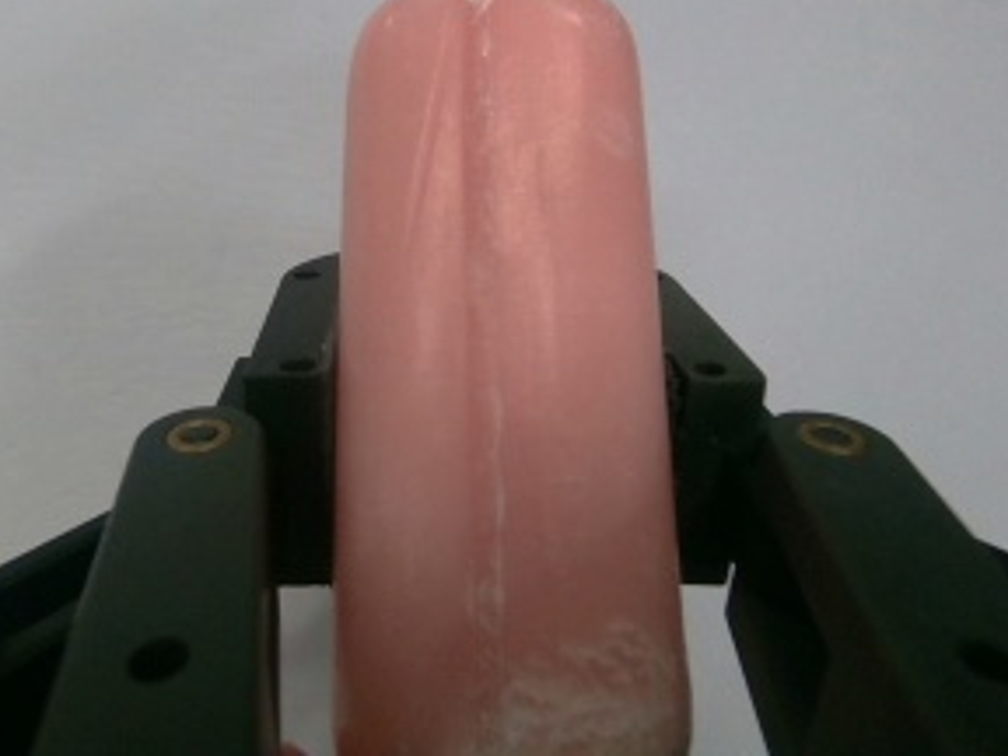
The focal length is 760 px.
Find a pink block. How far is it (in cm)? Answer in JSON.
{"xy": [509, 586], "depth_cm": 6.8}
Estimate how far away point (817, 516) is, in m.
0.06
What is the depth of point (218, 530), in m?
0.06
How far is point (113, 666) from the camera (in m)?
0.05
